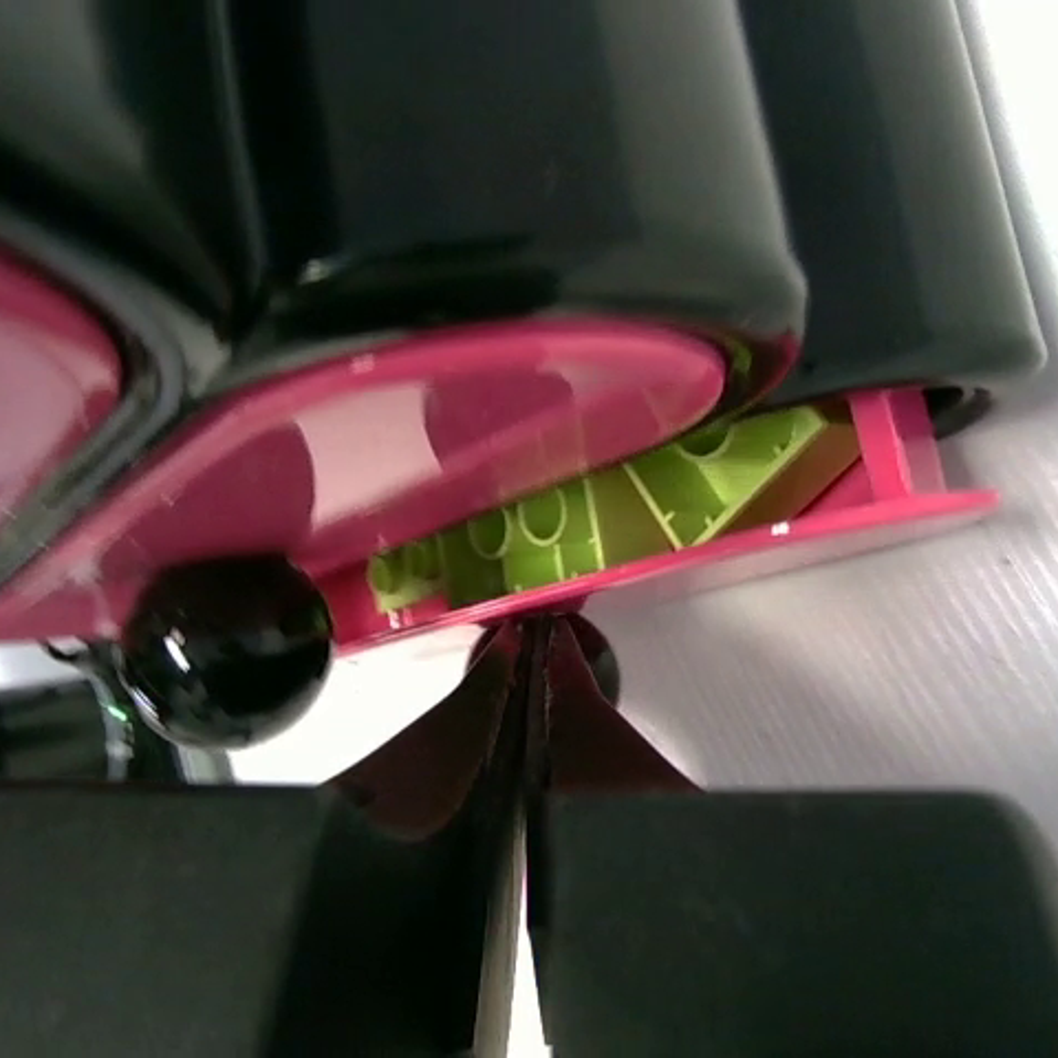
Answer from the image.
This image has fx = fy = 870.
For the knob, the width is 1.1 inches.
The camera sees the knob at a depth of 4.6 inches.
